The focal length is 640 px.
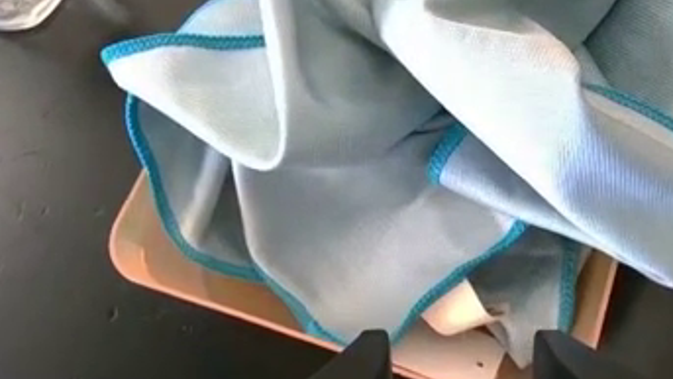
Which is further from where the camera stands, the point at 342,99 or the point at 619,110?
the point at 342,99

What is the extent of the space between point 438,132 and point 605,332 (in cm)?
12.3

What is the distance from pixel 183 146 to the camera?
0.222 m

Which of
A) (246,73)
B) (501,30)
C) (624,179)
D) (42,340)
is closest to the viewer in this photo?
(624,179)

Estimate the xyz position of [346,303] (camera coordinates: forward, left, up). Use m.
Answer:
(0.203, -0.004, -0.037)

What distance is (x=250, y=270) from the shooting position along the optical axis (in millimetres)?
221

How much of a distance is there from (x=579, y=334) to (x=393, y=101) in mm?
97

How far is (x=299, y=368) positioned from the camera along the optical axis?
0.280 metres

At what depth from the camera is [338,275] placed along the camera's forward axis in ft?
0.674

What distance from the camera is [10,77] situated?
0.389 m

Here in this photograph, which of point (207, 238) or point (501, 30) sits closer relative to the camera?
point (501, 30)

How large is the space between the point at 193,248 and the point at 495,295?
0.102 metres

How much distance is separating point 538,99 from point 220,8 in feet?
0.364

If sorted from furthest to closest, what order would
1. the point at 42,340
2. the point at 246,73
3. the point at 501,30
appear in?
the point at 42,340 > the point at 246,73 > the point at 501,30

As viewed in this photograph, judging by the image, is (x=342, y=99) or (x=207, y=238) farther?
(x=207, y=238)

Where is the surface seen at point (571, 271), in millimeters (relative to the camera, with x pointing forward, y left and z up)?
(202, -78, -27)

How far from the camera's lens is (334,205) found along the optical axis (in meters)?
0.207

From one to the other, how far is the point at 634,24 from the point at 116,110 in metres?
0.265

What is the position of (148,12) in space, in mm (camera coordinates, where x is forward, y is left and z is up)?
(385, 106, 100)

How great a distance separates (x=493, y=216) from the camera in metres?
0.190

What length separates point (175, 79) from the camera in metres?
0.210

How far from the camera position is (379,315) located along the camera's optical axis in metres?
0.200

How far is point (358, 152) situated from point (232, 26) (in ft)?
0.196
